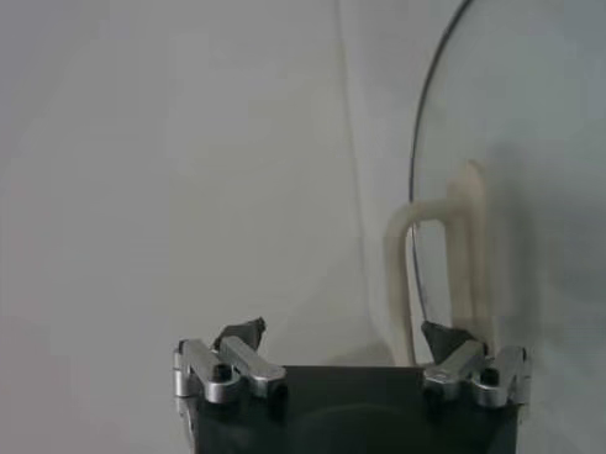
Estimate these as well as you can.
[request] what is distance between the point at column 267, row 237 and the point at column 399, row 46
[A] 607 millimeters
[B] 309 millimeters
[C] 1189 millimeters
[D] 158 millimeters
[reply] [B] 309 millimeters
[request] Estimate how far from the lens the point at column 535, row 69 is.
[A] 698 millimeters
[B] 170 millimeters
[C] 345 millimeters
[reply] [B] 170 millimeters
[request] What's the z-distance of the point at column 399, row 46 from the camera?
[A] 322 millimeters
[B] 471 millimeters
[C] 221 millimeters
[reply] [A] 322 millimeters
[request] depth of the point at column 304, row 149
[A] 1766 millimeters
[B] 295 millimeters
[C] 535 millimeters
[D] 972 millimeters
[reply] [C] 535 millimeters
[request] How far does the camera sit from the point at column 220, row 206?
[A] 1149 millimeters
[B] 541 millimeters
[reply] [B] 541 millimeters
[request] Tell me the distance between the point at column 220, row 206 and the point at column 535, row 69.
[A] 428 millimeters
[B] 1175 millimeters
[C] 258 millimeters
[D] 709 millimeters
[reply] [A] 428 millimeters
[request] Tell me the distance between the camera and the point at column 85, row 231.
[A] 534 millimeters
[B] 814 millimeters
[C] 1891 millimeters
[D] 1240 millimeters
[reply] [A] 534 millimeters
